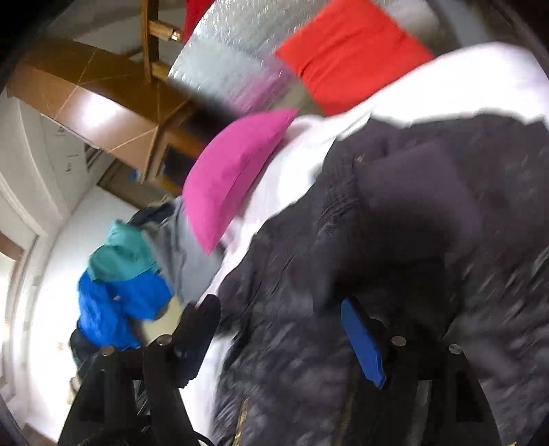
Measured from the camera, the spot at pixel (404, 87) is 30.0 centimeters away.
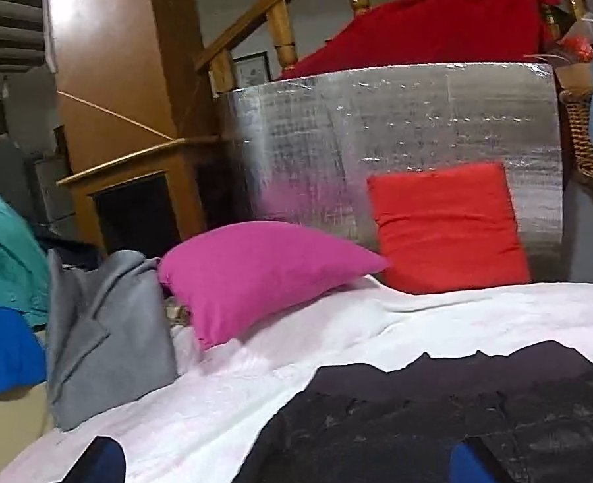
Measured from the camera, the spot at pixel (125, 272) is 87.0 centimeters away.
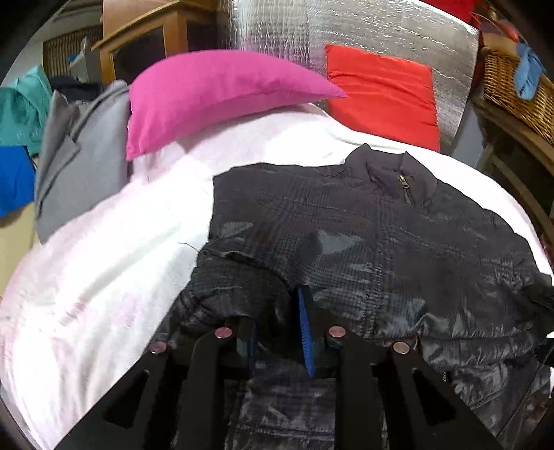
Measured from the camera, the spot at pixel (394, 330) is 11.7 centimeters away.
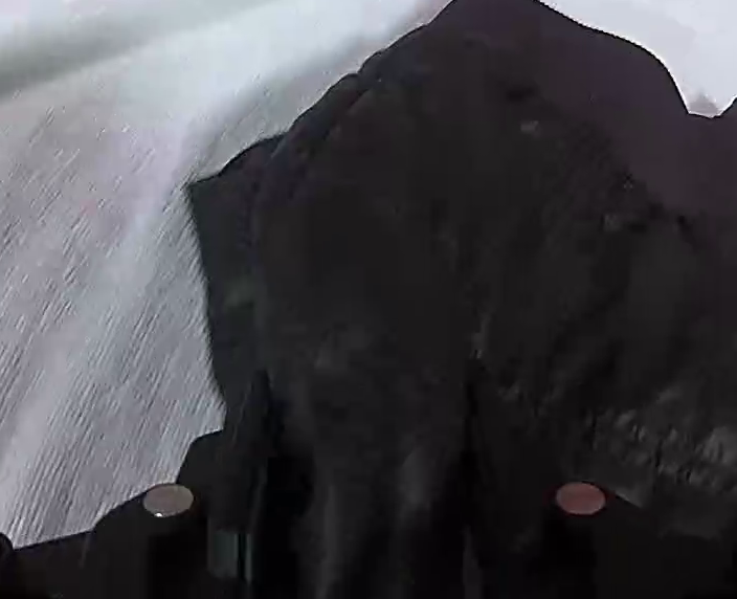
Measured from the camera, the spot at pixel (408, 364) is 12.4 centimeters away.
